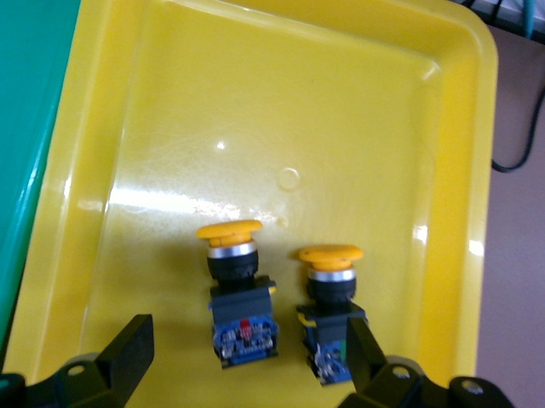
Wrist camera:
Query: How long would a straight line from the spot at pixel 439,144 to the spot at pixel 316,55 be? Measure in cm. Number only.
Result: 11.3
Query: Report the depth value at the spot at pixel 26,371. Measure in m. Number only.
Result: 0.158
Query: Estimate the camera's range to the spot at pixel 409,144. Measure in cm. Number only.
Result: 24.3
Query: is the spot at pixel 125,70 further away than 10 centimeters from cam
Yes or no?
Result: Yes
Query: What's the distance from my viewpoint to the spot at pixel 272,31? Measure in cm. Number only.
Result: 22.7
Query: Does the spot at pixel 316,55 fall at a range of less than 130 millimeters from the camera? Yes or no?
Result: No
